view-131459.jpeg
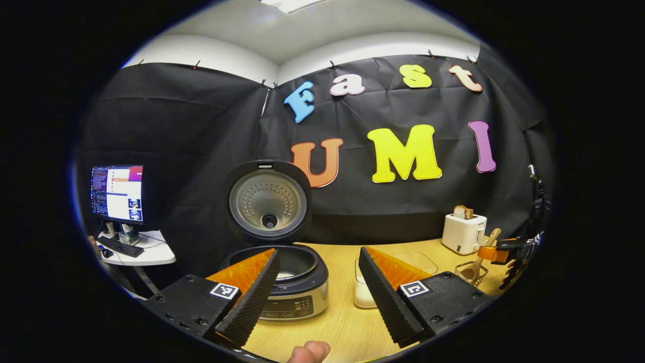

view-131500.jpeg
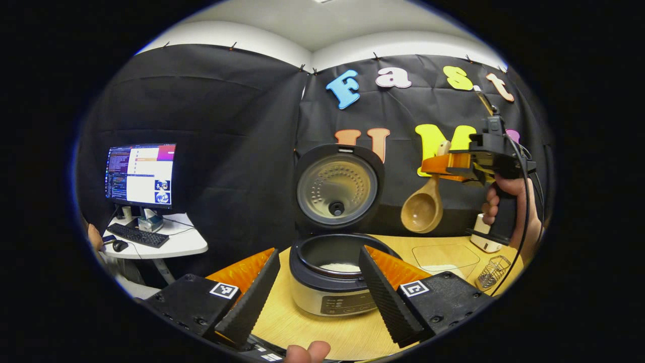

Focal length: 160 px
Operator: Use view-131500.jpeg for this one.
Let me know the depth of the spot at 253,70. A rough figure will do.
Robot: ~702 mm
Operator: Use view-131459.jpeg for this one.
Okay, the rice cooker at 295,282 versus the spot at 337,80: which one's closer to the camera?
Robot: the rice cooker at 295,282
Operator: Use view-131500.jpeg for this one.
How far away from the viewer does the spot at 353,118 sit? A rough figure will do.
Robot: ~838 mm
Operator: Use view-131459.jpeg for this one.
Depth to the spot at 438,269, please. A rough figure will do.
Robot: ~339 mm
